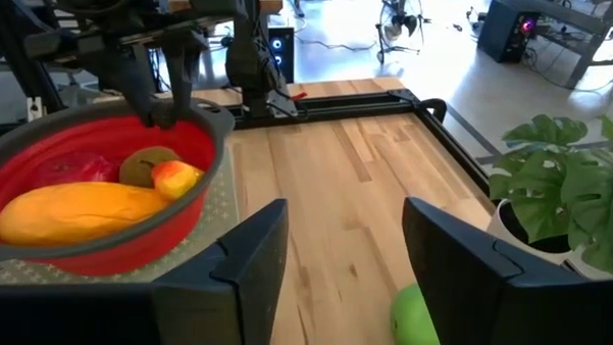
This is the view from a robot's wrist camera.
> I need to center on the brown kiwi. Shift left or right?
left
> I need to center on the red round bowl at (100, 129). Shift left or right?
left
> How far forward along the tool axis does the brown kiwi sit relative to the gripper's fingertips?
17.4 cm
